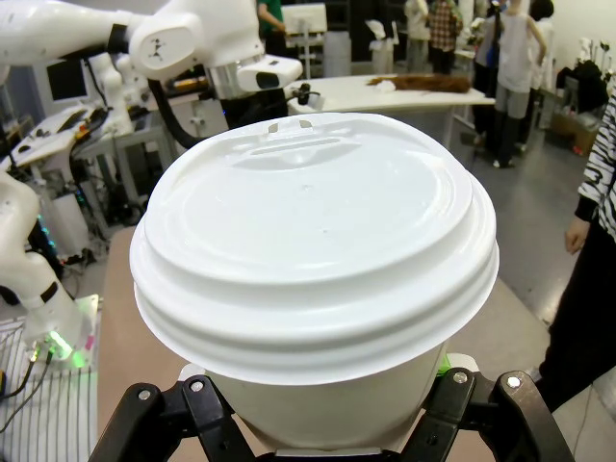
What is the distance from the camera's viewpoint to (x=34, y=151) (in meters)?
1.676

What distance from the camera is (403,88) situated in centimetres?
179.2

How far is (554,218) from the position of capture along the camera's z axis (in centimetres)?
220.1

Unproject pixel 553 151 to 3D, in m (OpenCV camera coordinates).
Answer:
(2.734, -0.974, 3.142)

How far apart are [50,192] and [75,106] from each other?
109.0 cm

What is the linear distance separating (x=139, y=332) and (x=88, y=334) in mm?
276

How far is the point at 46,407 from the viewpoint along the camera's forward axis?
57.8 cm

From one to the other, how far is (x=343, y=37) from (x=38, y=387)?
4.925 metres

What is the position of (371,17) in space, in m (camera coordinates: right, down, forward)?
(0.783, -2.761, 3.723)

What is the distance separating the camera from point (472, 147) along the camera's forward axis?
123.27 inches

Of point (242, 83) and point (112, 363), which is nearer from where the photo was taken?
point (242, 83)

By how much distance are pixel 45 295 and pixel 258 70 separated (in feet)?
2.121

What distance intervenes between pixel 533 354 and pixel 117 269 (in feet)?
5.544

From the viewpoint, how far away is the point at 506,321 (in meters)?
1.514

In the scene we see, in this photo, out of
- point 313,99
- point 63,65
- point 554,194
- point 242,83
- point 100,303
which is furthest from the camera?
point 554,194

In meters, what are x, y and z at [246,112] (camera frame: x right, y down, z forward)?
(-0.087, -0.180, 0.471)

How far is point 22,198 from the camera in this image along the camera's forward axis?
54.9 cm

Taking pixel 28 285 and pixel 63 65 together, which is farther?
pixel 63 65

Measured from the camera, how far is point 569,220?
7.109ft

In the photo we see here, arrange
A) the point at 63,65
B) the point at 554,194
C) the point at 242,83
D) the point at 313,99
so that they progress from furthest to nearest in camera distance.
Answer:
the point at 554,194
the point at 63,65
the point at 313,99
the point at 242,83

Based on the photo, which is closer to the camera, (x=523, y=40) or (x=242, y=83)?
(x=242, y=83)

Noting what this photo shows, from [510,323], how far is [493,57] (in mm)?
2391

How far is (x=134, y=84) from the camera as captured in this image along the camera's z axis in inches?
94.68
